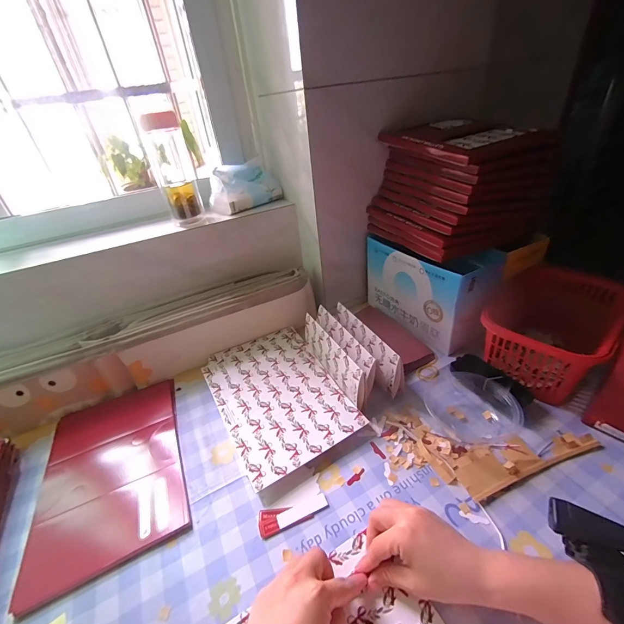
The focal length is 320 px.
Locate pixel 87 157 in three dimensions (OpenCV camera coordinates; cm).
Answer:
(-56.5, -38.8, 79.7)

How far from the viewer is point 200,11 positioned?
1.789 feet

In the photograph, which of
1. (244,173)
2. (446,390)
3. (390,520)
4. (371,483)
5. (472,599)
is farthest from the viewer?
(244,173)

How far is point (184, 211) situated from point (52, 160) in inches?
18.11

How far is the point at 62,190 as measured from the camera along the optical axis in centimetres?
80.4

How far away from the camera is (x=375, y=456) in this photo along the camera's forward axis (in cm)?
42.2

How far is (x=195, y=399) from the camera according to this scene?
540 mm

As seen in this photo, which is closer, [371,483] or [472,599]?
[472,599]

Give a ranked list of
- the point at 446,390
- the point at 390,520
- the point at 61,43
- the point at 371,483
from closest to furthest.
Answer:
the point at 390,520
the point at 371,483
the point at 446,390
the point at 61,43

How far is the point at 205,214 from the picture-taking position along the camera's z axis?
2.038 ft

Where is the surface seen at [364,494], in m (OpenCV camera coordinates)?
(0.063, 0.221, 0.385)

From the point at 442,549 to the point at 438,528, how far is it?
1.7 cm

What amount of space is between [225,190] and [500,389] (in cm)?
56.4

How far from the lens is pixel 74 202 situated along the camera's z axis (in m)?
0.83

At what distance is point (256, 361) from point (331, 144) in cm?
39.4

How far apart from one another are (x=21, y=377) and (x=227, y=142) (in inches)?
21.88

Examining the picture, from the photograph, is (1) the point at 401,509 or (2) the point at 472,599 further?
(1) the point at 401,509

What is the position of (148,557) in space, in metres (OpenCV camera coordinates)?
(-0.182, 0.275, 0.354)

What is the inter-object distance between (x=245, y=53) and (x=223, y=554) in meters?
0.79

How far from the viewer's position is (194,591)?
1.064 feet

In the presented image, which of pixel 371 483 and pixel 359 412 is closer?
pixel 371 483

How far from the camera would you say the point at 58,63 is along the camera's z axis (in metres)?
0.72

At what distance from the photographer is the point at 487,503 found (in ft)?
1.18
